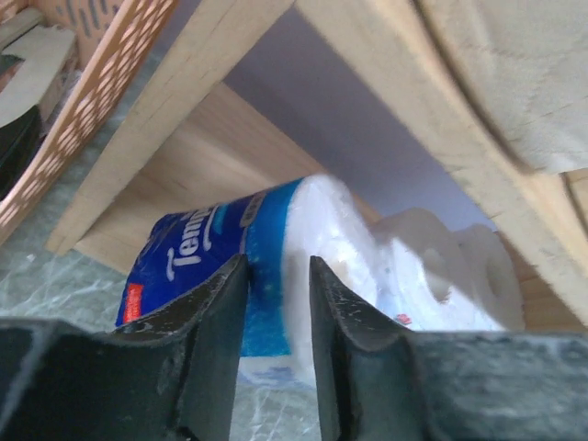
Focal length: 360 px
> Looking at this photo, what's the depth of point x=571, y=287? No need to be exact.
The depth is 14 centimeters.
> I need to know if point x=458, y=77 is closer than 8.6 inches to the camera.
Yes
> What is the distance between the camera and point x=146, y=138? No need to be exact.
It's about 12 centimeters away.
